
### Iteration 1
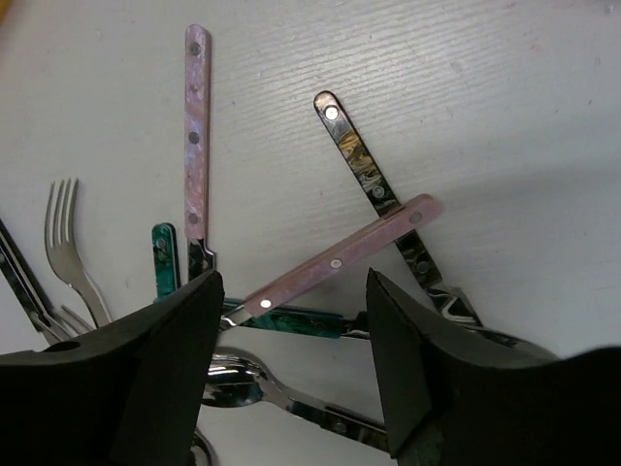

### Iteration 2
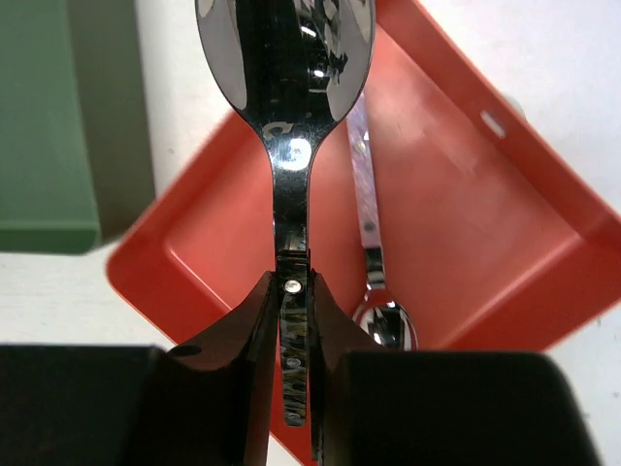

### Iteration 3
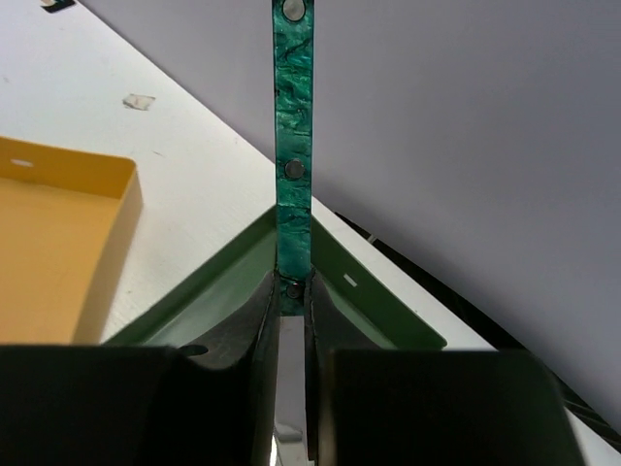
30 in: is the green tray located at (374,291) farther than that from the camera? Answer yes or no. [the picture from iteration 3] No.
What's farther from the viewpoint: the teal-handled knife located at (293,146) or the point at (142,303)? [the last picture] point at (142,303)
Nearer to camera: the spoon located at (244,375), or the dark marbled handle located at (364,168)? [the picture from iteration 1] dark marbled handle
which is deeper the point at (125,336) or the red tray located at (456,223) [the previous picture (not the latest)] point at (125,336)
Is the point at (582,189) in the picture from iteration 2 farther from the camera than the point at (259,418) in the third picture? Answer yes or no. Yes.
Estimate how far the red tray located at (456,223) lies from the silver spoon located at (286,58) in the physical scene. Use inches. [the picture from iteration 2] 6
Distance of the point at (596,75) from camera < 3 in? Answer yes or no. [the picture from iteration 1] No.
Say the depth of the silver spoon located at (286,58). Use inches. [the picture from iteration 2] 4
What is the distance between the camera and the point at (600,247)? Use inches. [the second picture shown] 8
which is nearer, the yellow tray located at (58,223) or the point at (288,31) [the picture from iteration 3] point at (288,31)
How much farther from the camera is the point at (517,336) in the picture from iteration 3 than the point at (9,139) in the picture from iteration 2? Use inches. 7
